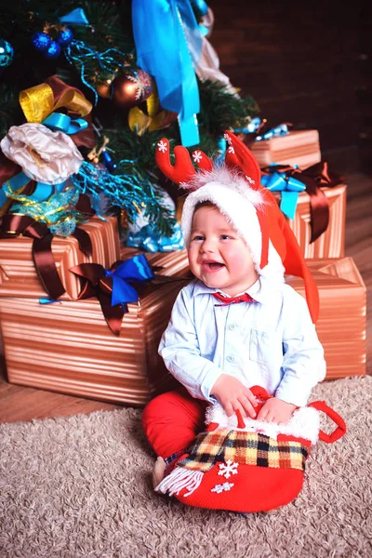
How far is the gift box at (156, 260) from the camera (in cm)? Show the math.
Opposite edges: (121, 259), (188, 262)
Physical size ≈ 17.6 cm
Size in pixels = sqrt((188 - 121)^2 + (262 - 259)^2) = 67 px
Focal length ≈ 610 px
Depth = focal length * physical size / size in pixels = 610 * 17.6 / 67 = 160.2 cm
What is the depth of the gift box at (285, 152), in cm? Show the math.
Opposite edges: (252, 152), (320, 146)
Physical size ≈ 22.6 cm
Size in pixels = sqrt((320 - 252)^2 + (152 - 146)^2) = 68 px
Depth = focal length * physical size / size in pixels = 610 * 22.6 / 68 = 202.7 cm
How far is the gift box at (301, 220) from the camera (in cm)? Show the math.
Opposite edges: (325, 189), (325, 259)
Physical size ≈ 20.4 cm
Size in pixels = 259 - 189 = 70 px
Depth = focal length * physical size / size in pixels = 610 * 20.4 / 70 = 177.8 cm
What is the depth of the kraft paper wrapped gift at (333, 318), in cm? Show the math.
Opposite edges: (334, 259), (349, 377)
Physical size ≈ 27.2 cm
Size in pixels = sqrt((349 - 334)^2 + (377 - 259)^2) = 119 px
Depth = focal length * physical size / size in pixels = 610 * 27.2 / 119 = 139.4 cm
